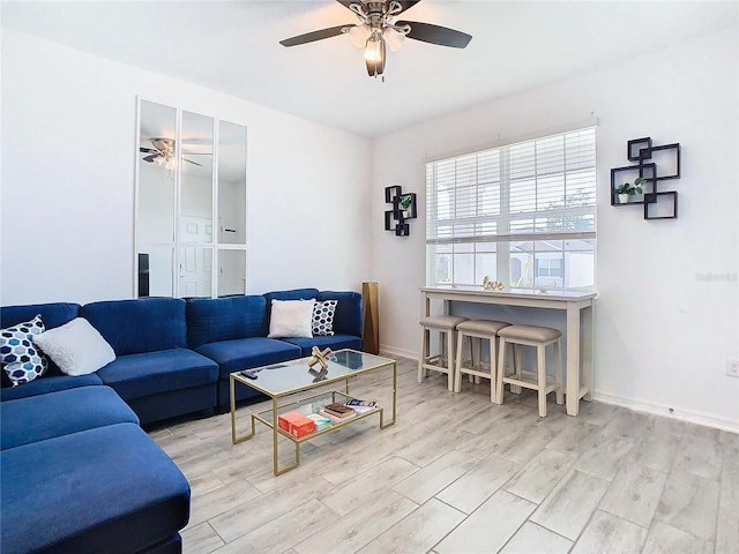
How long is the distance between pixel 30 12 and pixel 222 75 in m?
1.21

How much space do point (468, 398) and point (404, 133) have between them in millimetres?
3038

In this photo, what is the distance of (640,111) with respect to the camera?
2.87 m

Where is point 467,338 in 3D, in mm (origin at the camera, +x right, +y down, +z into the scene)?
(962, 609, 3793)

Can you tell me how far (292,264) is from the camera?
13.7 feet

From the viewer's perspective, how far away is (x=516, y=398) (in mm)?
3135

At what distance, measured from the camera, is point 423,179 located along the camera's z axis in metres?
4.33

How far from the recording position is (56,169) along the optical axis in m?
2.77

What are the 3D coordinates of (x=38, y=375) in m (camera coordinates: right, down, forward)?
(-1.93, 0.58, 2.25)

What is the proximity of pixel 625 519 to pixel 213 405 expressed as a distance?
2.48 m

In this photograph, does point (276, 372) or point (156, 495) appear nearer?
point (156, 495)

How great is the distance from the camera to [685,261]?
2.70 meters

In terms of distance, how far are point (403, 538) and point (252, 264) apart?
2894 millimetres

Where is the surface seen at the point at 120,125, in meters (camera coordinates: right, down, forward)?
(-1.97, -1.20, 3.04)

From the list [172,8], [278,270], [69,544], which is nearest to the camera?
[69,544]

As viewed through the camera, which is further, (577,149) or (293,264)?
(293,264)

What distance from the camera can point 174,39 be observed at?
2.69 meters

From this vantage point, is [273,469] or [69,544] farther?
[273,469]

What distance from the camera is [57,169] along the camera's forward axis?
278cm

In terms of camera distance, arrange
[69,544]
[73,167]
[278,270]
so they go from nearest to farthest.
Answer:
[69,544], [73,167], [278,270]

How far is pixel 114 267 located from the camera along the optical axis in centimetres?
304

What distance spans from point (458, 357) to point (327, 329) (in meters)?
1.30

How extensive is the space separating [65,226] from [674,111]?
14.6 ft
